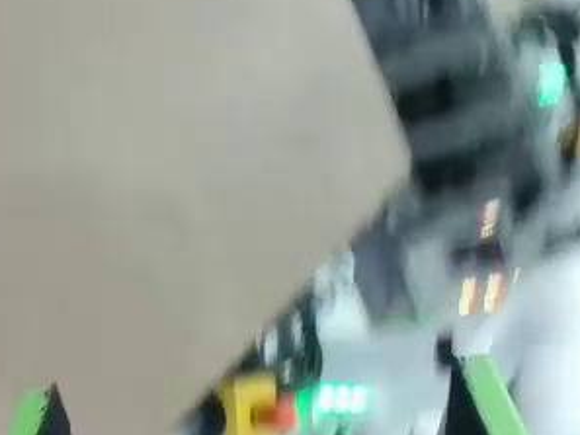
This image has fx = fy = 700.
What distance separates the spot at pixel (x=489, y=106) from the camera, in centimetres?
284.3 centimetres

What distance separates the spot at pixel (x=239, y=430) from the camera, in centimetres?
76.5 centimetres

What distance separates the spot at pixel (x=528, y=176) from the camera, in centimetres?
282.2 centimetres

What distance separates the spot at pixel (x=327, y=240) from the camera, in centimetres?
82.3 centimetres

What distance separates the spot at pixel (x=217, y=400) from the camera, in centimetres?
82.0 centimetres

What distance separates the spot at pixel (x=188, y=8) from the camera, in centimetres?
69.5 centimetres

